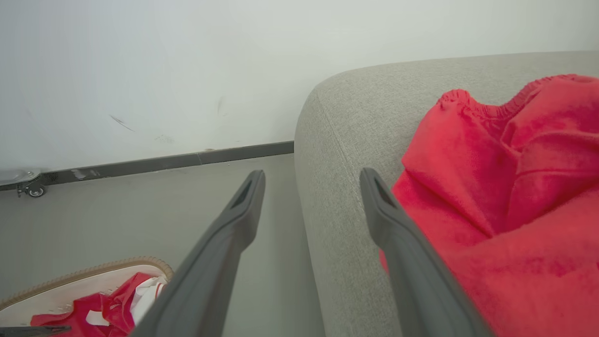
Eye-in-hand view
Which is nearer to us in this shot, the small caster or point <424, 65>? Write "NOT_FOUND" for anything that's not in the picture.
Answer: point <424, 65>
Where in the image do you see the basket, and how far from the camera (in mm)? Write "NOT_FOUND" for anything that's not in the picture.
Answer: <86, 275>, 366 mm
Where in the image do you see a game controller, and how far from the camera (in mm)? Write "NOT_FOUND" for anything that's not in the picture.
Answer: NOT_FOUND
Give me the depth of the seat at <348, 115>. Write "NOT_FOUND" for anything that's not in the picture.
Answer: 301 mm
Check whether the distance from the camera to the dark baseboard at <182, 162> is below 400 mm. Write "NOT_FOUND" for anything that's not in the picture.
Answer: no
